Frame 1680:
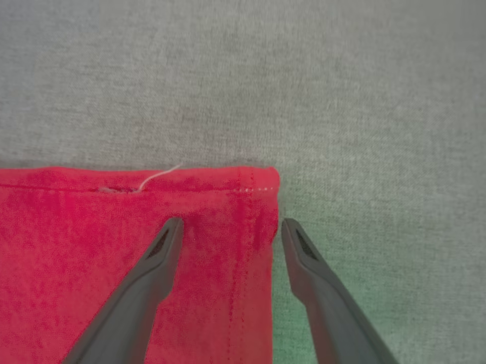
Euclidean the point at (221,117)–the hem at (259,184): 4.2 cm
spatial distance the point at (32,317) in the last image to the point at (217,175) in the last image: 9.9 cm
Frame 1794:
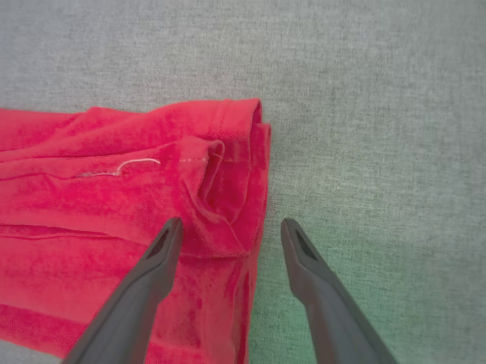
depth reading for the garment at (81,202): 11.9 cm
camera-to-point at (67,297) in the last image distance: 11.6 cm
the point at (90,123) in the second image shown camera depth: 12.6 cm
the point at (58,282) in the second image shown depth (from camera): 11.7 cm
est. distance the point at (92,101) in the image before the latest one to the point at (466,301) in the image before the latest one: 21.2 cm
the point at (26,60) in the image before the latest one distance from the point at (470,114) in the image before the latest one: 25.1 cm
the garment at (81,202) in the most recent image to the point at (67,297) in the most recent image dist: 4.7 cm
